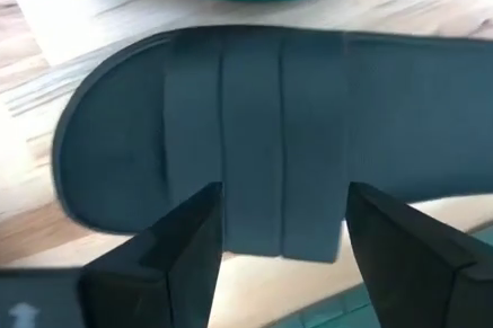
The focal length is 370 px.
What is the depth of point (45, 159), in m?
0.181
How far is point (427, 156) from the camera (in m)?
0.172
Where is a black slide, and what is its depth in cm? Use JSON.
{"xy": [280, 111], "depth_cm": 13.1}
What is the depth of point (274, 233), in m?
0.141
